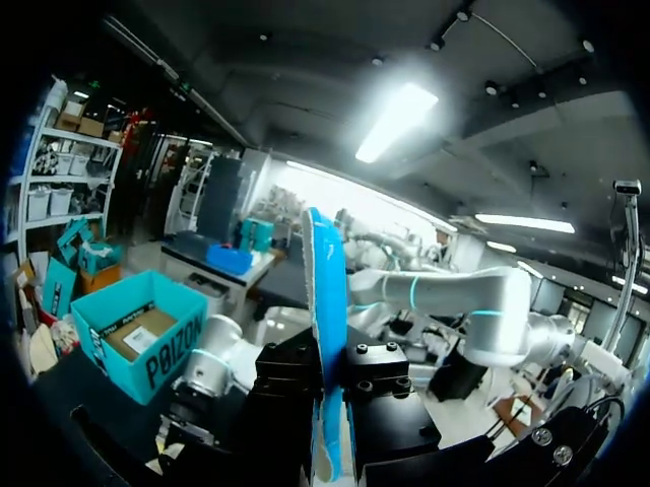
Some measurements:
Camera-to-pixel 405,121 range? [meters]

Depth: 1.83 m.

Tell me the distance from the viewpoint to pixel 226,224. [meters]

About 1.76 m.

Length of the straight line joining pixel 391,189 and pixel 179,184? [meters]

My estimate is 4.69 m.

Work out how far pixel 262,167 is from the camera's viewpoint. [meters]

I'd say 4.93 m.

